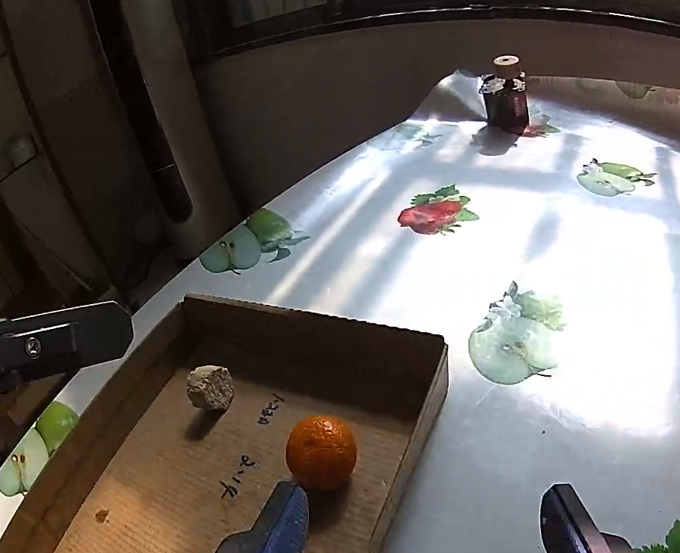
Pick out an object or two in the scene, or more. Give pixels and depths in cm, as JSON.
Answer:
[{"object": "bench", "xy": [619, 377], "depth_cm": 22.3}]

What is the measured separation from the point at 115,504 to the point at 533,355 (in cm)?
27.3

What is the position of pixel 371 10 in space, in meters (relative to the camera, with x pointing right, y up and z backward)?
(0.064, 0.921, -1.412)

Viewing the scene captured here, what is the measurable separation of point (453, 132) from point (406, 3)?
3.411 ft

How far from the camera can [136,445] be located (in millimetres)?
273

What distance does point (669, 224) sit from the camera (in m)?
0.328

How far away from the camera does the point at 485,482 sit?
19.8 centimetres

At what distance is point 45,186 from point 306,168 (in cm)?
109.5

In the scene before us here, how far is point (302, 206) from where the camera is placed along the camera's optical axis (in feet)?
1.495

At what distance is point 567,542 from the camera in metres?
0.071

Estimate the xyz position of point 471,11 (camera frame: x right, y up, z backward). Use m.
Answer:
(0.323, 0.764, -1.121)

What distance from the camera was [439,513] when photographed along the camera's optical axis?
192 millimetres

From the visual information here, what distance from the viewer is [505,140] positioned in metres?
0.530

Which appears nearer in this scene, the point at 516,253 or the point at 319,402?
the point at 319,402

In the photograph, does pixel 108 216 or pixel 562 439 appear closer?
pixel 562 439

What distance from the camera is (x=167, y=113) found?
5.534ft

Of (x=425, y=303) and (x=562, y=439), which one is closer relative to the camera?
(x=562, y=439)

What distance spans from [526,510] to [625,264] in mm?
211
